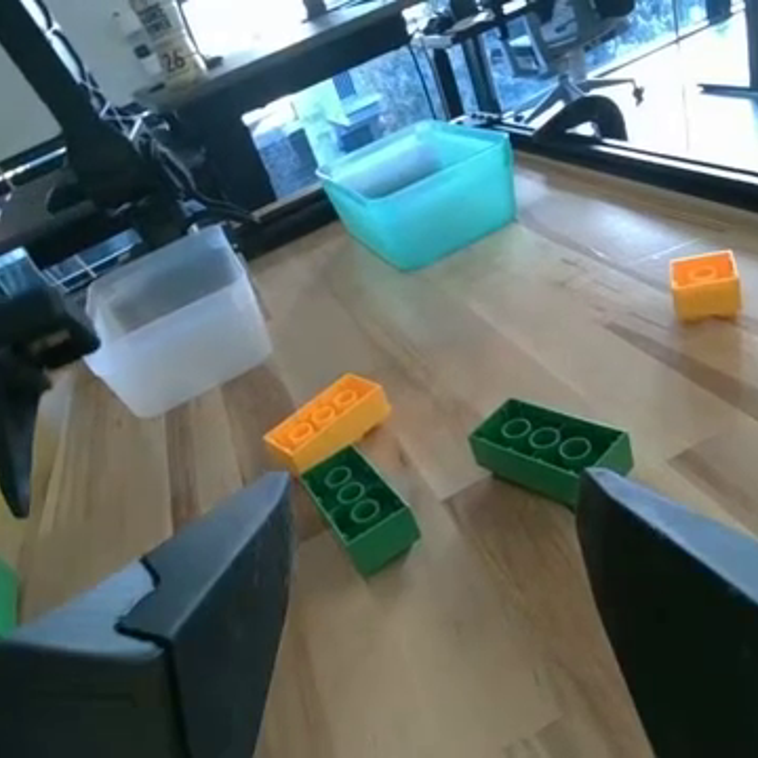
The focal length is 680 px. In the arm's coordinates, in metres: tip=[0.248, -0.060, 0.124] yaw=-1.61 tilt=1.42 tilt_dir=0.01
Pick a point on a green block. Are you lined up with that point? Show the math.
Green block: pixel (537, 445)
Where the gripper would land if lowered vertically: below the picture
Offset right in the picture ≈ 0.022 m
Offset up in the picture ≈ 0.160 m
Picture right, in the arm's axes = (cos(yaw), sin(yaw)) = (cos(-1.61), sin(-1.61)) = (-0.039, -0.999)
Picture up, in the arm's axes = (-sin(yaw), cos(yaw)) = (0.999, -0.039)
Move = offset right · picture right + offset up · picture up = 0.022 · (-0.039, -0.999) + 0.160 · (0.999, -0.039) = (0.159, -0.028) m
Target = tip + move = (0.248, -0.060) + (0.159, -0.028) = (0.407, -0.088) m
Length of the move = √(0.159² + (-0.028)²) = 0.161 m
Lined up (within 0.02 m)? 0.161 ≥ 0.02, so no
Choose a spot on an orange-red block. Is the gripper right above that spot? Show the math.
Orange-red block: pixel (706, 281)
Where the gripper would land if lowered vertically: below the picture
Offset right in the picture ≈ 0.130 m
Offset up in the picture ≈ 0.246 m
Picture right, in the arm's axes = (cos(yaw), sin(yaw)) = (cos(-1.61), sin(-1.61)) = (-0.039, -0.999)
Picture up, in the arm's axes = (-sin(yaw), cos(yaw)) = (0.999, -0.039)
Move = offset right · picture right + offset up · picture up = 0.130 · (-0.039, -0.999) + 0.246 · (0.999, -0.039) = (0.241, -0.139) m
Target = tip + move = (0.248, -0.060) + (0.241, -0.139) = (0.489, -0.199) m
Length of the move = √(0.241² + (-0.139)²) = 0.278 m
Lined up (within 0.02 m)? 0.278 ≥ 0.02, so no
